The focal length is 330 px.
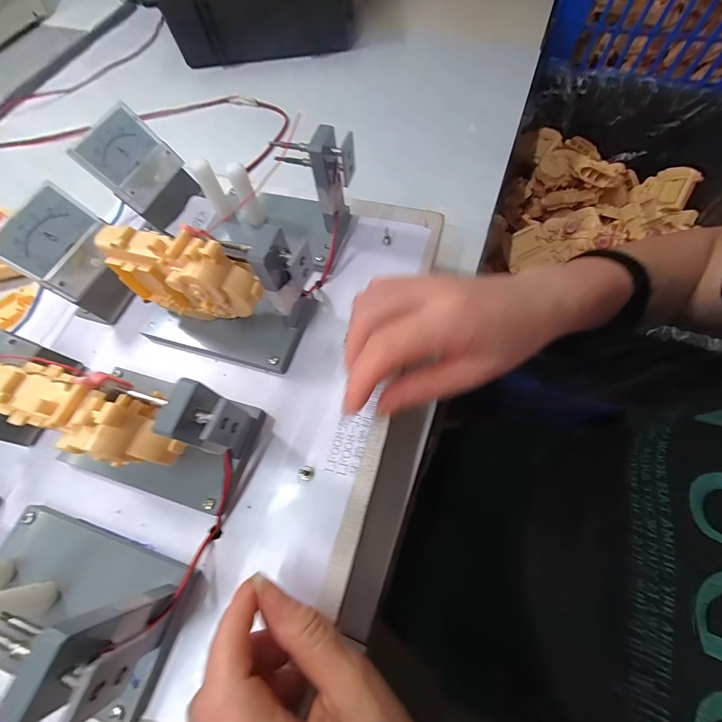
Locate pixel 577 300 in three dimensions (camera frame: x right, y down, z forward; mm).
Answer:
(137, -38, 204)

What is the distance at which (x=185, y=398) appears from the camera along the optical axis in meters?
0.150

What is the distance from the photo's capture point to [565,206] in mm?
619

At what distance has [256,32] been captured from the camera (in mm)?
531

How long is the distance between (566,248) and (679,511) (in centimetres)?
51.2

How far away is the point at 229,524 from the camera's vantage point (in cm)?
20.2

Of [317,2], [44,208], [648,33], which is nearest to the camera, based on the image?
[44,208]

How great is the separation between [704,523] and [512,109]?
62.5 cm

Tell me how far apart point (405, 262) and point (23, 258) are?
27.2cm

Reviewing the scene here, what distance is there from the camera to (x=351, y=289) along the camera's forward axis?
27.2cm

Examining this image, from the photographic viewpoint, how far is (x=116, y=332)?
0.267 meters

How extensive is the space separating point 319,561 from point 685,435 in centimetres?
22.6

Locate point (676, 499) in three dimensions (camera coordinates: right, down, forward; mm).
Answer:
(176, 78, 180)

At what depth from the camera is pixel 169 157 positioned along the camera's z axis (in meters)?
0.292

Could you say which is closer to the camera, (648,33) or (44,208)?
(44,208)

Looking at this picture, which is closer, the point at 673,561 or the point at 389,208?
the point at 673,561

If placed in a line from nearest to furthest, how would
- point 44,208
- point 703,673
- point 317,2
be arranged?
point 703,673 < point 44,208 < point 317,2

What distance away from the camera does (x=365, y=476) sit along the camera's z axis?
209mm

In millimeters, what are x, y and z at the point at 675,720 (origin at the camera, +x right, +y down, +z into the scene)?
(145, 166, 148)

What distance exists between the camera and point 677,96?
616mm

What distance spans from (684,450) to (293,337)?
0.254 metres

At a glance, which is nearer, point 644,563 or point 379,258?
point 644,563

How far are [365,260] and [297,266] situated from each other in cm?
10.5
